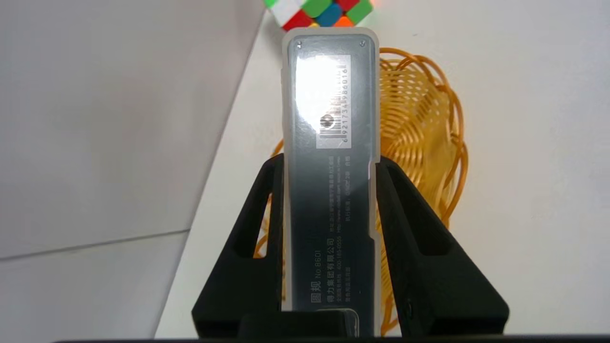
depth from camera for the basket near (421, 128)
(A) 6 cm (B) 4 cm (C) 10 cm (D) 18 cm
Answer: (D)
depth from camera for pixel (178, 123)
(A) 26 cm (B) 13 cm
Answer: (A)
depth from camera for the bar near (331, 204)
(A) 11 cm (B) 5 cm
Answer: (A)
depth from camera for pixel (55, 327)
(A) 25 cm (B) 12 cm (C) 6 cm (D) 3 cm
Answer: (A)
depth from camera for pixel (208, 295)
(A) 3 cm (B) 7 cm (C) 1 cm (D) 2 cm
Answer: (B)
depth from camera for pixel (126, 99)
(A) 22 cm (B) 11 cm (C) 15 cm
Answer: (A)
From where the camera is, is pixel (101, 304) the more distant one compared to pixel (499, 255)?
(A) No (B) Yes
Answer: (B)
